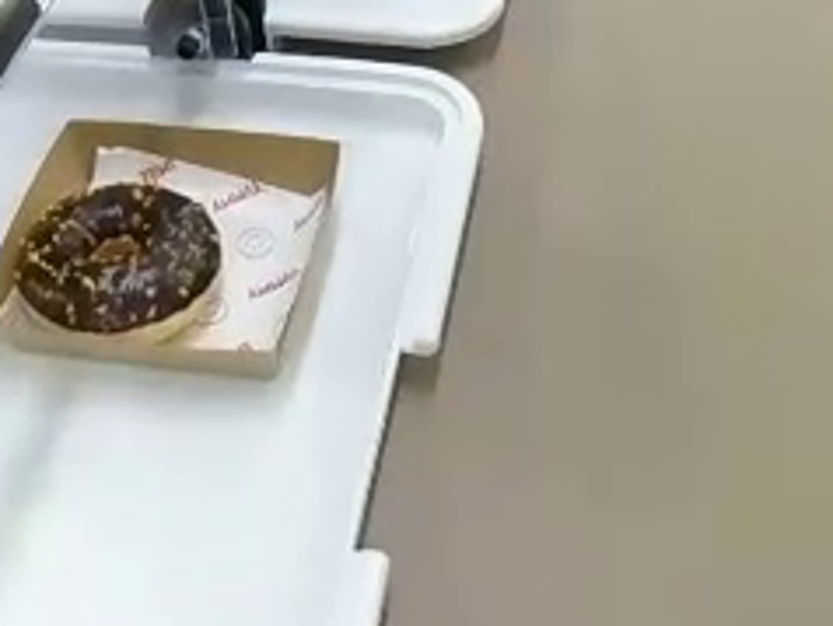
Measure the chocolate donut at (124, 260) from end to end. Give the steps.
Physical size ≈ 9.1 cm
Edges: (19, 260), (218, 260)
Apparent size = 218 - 19 = 199 px
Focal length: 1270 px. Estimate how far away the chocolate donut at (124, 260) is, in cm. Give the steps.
Distance from the camera = focal length × physical size / apparent size = 1270 × 9.1 / 199 = 58.1 cm
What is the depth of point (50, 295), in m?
0.533
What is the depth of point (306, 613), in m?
0.468
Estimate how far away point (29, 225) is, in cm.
57.0
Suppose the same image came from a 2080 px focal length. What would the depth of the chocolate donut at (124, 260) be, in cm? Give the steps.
Distance from the camera = focal length × physical size / apparent size = 2080 × 9.1 / 199 = 95.1 cm
